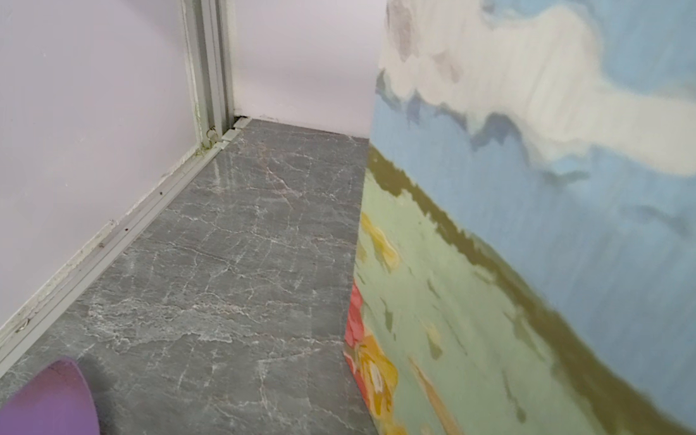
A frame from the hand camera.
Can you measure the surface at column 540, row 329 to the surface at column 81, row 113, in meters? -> 0.348 m
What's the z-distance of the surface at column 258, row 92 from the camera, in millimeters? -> 483 mm
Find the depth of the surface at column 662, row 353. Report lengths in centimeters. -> 8.1 cm
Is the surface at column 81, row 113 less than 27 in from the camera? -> Yes
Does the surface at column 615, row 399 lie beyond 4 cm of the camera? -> Yes
